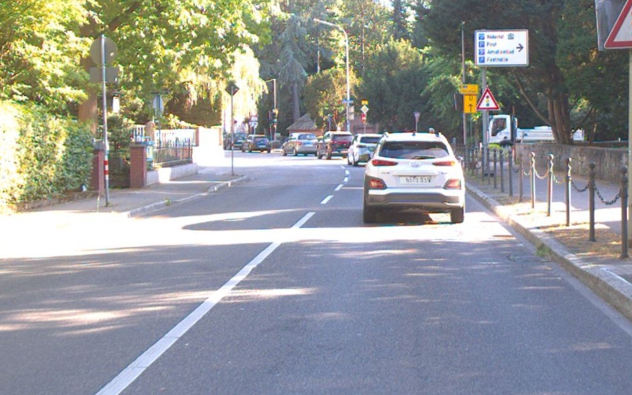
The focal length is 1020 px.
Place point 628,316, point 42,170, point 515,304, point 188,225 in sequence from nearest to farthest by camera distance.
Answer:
point 628,316 < point 515,304 < point 188,225 < point 42,170

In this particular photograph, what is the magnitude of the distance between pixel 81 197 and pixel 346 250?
41.6ft

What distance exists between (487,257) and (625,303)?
3.93 metres

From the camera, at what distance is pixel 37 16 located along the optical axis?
2286cm

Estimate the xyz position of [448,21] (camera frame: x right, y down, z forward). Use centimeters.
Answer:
(583, -741, 4453)

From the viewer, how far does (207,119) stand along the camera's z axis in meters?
60.9

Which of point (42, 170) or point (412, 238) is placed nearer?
point (412, 238)

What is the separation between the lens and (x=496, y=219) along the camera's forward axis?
18492 mm

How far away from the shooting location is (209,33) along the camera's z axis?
34.7m

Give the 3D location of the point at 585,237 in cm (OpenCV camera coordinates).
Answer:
(374, 54, 1394)

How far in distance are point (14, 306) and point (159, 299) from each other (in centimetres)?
128

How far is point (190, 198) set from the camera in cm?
2713

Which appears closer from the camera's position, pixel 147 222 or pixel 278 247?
pixel 278 247

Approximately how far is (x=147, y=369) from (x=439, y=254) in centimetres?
689

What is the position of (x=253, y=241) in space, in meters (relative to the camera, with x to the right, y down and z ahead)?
(-0.88, 0.60, 14.75)

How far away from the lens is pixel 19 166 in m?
20.5

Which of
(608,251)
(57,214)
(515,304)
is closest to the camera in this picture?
(515,304)

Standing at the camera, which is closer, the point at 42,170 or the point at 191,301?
the point at 191,301

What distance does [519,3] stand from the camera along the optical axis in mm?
39777

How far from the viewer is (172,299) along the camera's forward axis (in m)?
9.81

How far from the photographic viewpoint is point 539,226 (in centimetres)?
1574

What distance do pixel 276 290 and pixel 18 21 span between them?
14268 millimetres

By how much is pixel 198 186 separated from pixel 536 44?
683 inches
